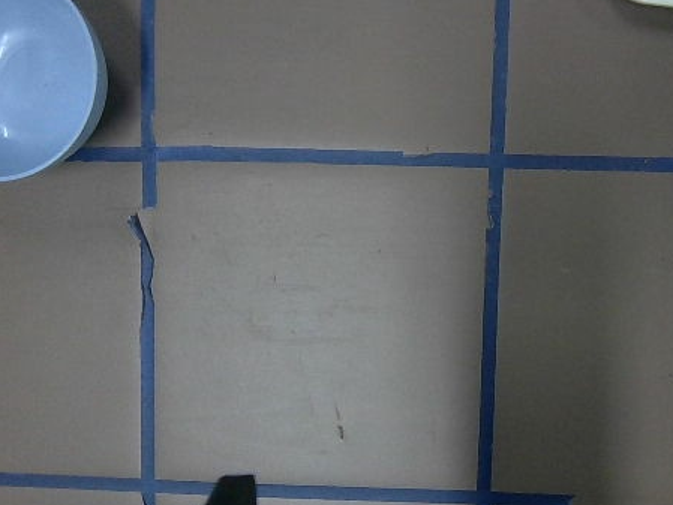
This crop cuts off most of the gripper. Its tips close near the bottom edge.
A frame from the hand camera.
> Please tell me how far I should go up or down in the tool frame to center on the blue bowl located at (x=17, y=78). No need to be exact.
Up by 13 centimeters
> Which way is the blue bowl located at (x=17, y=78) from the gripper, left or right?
Left
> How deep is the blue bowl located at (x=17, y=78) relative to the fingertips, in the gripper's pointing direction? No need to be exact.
32 centimeters
